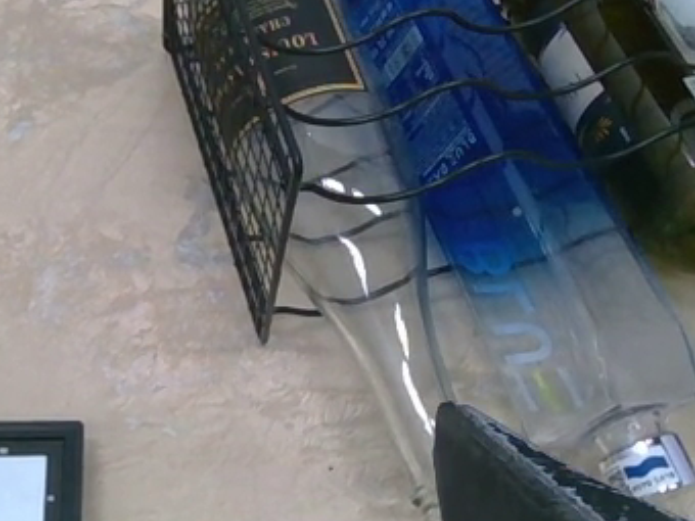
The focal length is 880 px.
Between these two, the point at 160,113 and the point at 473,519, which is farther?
the point at 160,113

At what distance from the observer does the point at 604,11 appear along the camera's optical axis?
484mm

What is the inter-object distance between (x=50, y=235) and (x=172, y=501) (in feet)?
0.495

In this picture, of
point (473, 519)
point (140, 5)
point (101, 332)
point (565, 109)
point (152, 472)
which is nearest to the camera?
point (473, 519)

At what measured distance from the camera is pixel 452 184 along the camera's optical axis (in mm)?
426

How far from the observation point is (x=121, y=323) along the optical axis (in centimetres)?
41.9

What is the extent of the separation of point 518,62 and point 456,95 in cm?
4.8

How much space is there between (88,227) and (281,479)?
0.531ft

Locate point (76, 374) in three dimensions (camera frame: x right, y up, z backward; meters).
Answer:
(-0.128, -0.054, -0.401)

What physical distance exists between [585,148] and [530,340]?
0.409 feet

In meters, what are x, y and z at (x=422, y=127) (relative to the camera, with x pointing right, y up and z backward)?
(0.035, 0.066, -0.447)

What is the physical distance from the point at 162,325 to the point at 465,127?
172 millimetres

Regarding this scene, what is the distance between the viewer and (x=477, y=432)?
13.0 cm

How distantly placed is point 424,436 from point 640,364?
3.77 inches

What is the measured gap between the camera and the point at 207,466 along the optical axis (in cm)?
39.3

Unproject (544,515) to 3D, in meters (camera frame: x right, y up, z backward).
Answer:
(0.022, -0.029, -0.103)

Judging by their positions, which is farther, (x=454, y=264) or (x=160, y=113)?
(x=160, y=113)

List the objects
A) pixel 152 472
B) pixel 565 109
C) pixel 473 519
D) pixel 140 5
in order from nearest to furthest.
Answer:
pixel 473 519 → pixel 152 472 → pixel 565 109 → pixel 140 5

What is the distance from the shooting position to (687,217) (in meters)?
0.442

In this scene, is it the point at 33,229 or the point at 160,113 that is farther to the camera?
the point at 160,113

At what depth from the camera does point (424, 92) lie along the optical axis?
17.56 inches

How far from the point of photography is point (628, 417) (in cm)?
37.5

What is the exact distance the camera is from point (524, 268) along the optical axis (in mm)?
403
